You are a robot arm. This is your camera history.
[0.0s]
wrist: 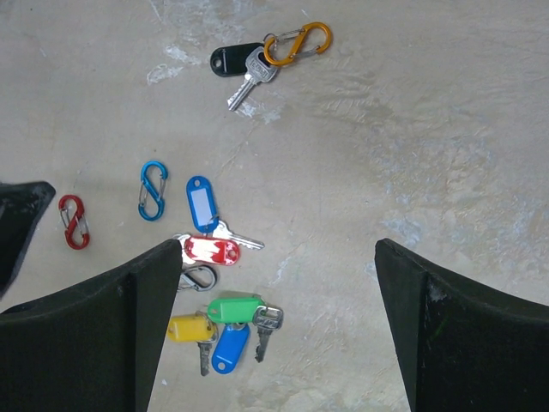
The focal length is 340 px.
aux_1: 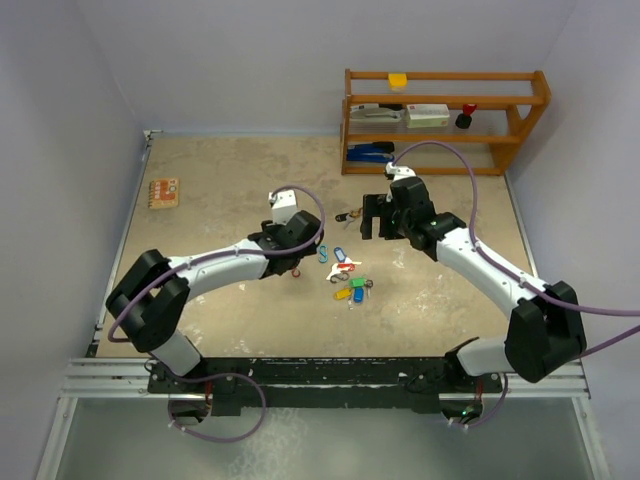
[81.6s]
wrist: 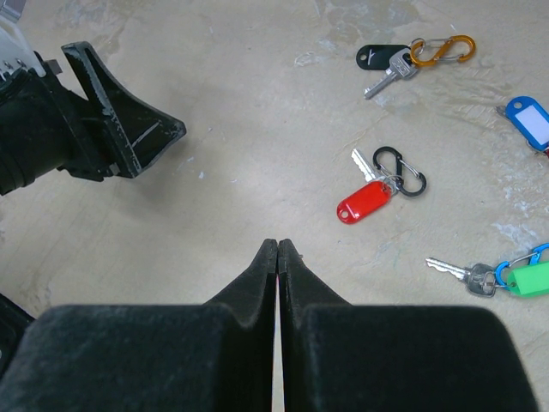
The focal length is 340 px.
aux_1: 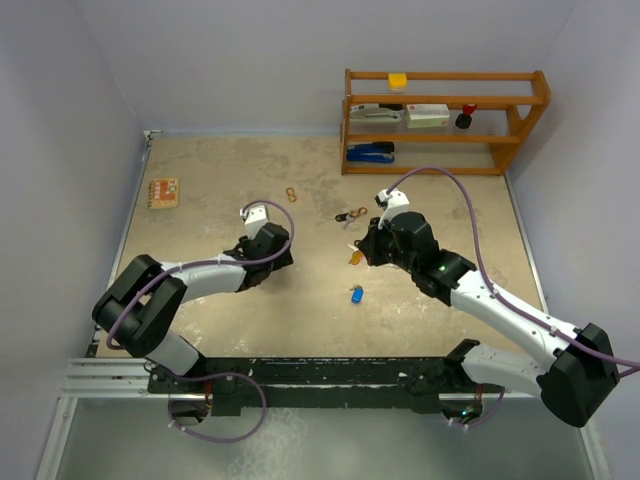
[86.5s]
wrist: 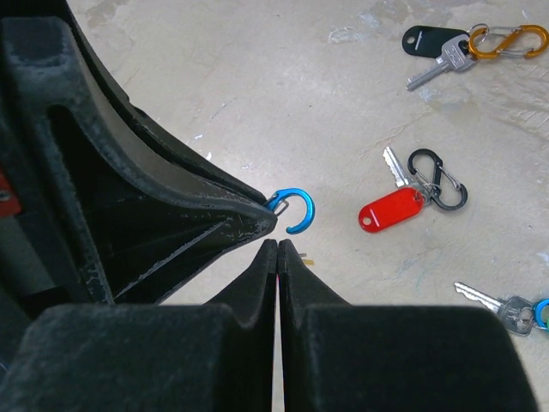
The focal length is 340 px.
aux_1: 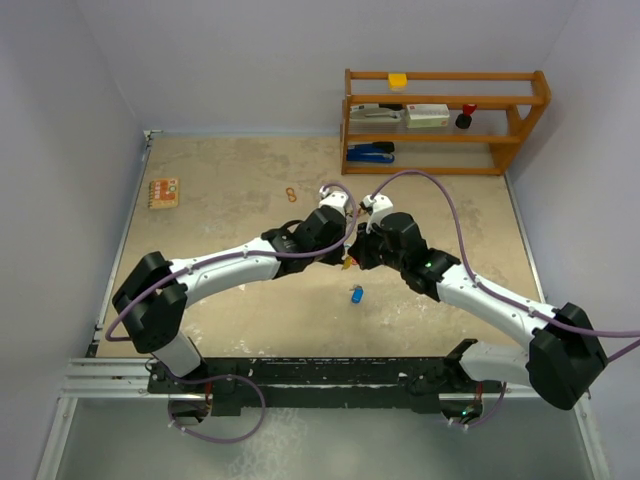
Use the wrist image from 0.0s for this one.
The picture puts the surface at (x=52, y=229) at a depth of 32cm.
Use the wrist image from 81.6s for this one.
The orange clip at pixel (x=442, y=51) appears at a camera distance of 28cm.
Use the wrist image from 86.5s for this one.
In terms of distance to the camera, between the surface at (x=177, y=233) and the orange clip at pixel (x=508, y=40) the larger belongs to the orange clip at pixel (x=508, y=40).
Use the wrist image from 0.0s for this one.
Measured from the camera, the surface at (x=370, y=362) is 27cm away.
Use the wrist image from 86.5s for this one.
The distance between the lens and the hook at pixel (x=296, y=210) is 28cm.
